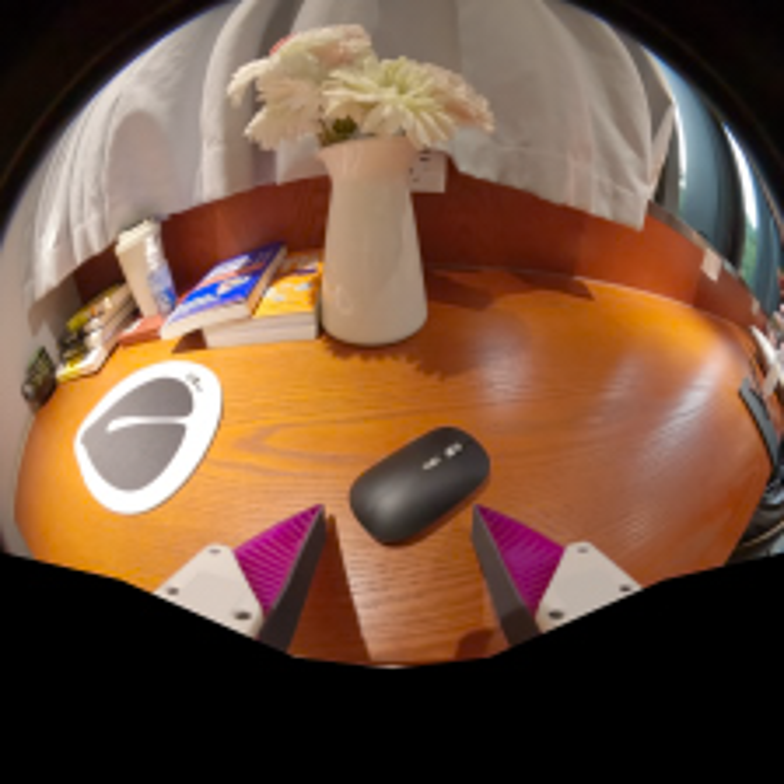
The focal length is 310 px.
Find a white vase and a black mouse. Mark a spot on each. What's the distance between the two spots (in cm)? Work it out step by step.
White vase: pixel (372, 239), depth ~ 27.1 cm
Black mouse: pixel (418, 488), depth ~ 18.9 cm
Gap in the image plane ~ 21.1 cm
Depth gap = 27.1 - 18.9 = 8.2 cm
Distance = sqrt(gap in the image plane**2 + depth gap**2) = sqrt(21.1**2 + 8.2**2) = 22.6 cm
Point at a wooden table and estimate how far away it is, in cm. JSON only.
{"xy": [526, 386], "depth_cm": 29.5}
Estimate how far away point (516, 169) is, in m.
0.297
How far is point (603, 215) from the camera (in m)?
0.321
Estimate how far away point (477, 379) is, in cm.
30.2
